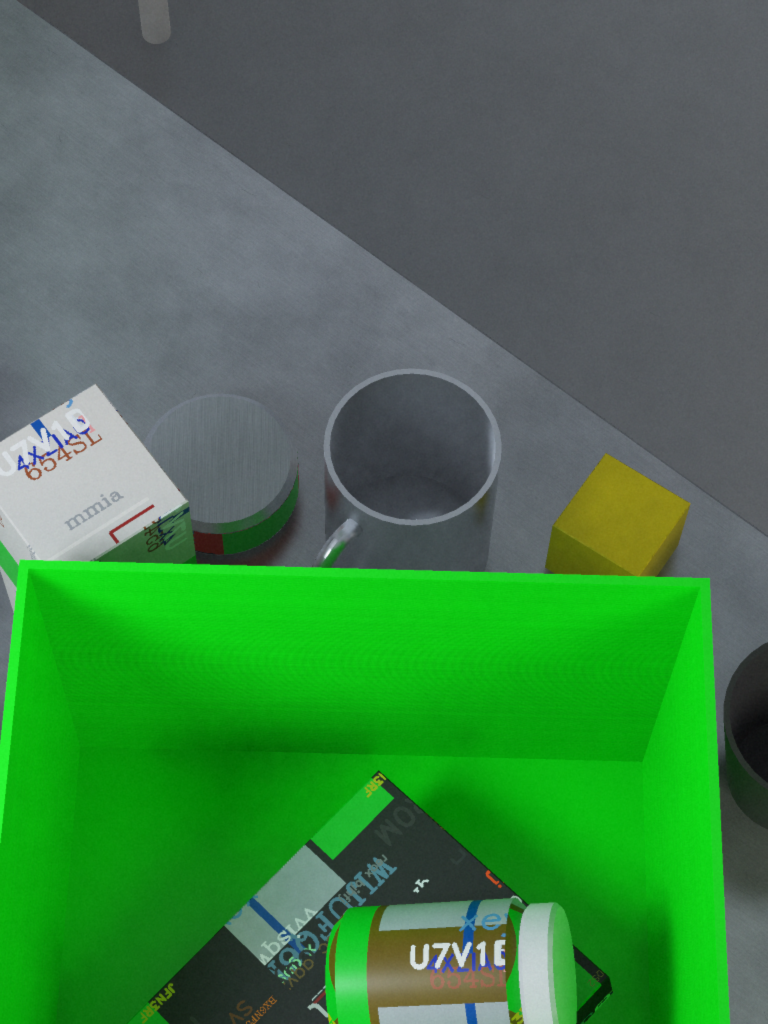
Need depth of the can at (229, 469) from the camera. Measure in feet. A rough figure will do. Don't use digits.
Answer:
four feet
Are the camera and the spot at pixel (228, 475) less than 2 feet apart?
Answer:
no
Give me the range from the camera to the spot at pixel (81, 648). Measure in feet. A rough figure will do. Don't use digits.
Answer:
four feet
Tell me the distance from the camera to the mug at (410, 473). Measure in feet. A rough figure will do. Don't use digits.
Answer:
four feet
For this image, determine the depth of the spot at pixel (375, 124). Measure in feet. A rough figure will do. Don't use digits.
Answer:
seven feet
How far is the spot at pixel (514, 863) from where the picture was taken in feet? A rough figure will do. Don't use digits.
Answer:
four feet
